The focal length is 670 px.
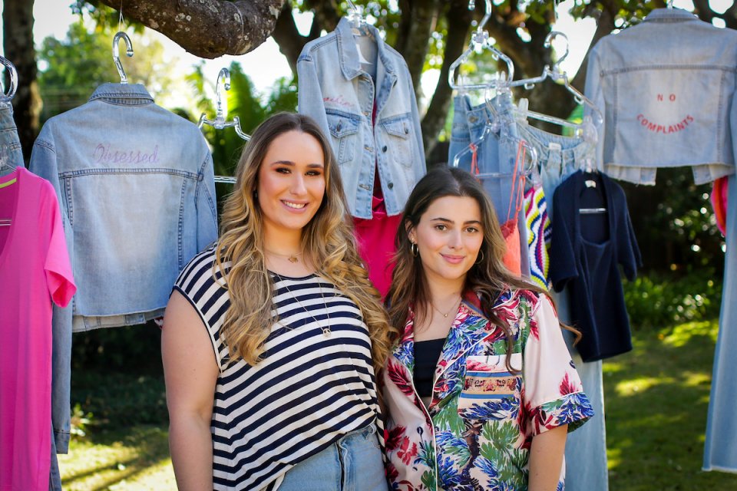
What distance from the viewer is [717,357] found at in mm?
3412

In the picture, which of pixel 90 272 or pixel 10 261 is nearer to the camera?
pixel 10 261

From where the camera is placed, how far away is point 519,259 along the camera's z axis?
2.83 m

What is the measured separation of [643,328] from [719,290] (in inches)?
59.1

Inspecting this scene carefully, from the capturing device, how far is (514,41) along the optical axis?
5.07m

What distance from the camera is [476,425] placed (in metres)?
2.18

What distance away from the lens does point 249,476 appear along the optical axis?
80.3 inches

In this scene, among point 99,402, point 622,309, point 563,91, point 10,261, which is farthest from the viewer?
point 99,402

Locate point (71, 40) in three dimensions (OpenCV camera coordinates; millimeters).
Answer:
(-11676, -8081, 26266)

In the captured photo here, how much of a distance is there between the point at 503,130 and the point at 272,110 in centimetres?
391

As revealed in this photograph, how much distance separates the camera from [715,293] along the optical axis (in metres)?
9.52

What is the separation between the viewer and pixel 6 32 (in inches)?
144

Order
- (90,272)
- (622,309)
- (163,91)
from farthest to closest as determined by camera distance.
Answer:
1. (163,91)
2. (622,309)
3. (90,272)

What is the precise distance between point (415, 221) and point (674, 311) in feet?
25.9

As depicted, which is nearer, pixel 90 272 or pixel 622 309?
pixel 90 272

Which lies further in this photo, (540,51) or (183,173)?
(540,51)

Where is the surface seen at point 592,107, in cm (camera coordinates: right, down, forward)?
(110, -68, 327)

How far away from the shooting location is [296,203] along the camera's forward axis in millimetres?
2244

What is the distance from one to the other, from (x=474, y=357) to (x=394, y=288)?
44 centimetres

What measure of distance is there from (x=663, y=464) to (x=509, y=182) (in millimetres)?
3250

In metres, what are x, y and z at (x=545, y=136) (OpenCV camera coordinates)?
(0.87, -0.53, 3.26)

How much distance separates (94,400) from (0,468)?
4.66 m

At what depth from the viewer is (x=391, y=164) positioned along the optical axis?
10.2 feet
